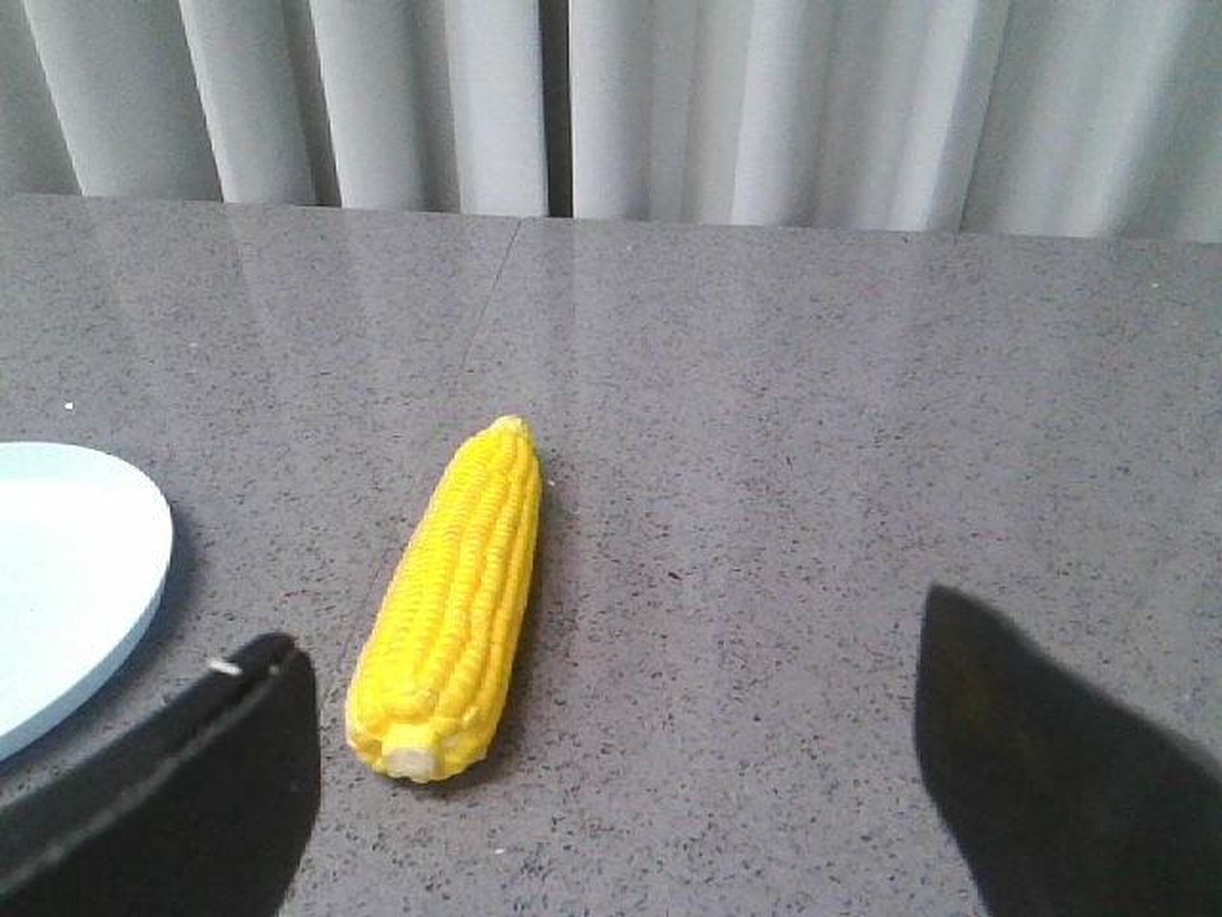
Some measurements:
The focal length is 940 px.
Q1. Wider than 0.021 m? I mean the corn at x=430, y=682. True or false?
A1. True

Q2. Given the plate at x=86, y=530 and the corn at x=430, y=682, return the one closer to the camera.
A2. The corn

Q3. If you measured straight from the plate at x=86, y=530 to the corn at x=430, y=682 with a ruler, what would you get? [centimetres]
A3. 20.4 cm

